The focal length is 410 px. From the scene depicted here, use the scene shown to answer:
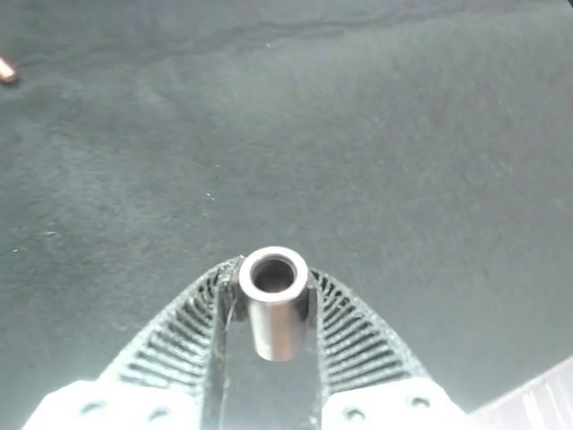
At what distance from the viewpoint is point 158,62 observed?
0.904ft

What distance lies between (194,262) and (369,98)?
0.182m

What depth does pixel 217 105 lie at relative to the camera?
0.281 meters

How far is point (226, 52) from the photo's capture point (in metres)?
0.291

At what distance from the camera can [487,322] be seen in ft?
0.993

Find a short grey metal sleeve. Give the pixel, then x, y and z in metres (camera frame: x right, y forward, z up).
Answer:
(273, 314), at (-0.002, 0.116, -0.030)

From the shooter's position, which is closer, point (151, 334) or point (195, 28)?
point (151, 334)

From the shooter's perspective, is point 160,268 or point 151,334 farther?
point 160,268

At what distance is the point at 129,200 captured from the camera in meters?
0.252

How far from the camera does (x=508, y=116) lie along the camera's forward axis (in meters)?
0.351

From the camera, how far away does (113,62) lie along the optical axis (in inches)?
10.52

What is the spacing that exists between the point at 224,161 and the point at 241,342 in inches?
4.62

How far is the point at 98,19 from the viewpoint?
27.0 centimetres

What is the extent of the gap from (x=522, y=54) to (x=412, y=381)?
389 millimetres

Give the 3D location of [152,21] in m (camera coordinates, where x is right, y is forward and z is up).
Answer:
(-0.089, 0.280, 0.128)

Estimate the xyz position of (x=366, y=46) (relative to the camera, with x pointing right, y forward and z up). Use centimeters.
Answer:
(6.8, 32.6, 12.9)

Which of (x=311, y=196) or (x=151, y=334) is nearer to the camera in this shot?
(x=151, y=334)

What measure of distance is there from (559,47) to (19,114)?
45.7 cm
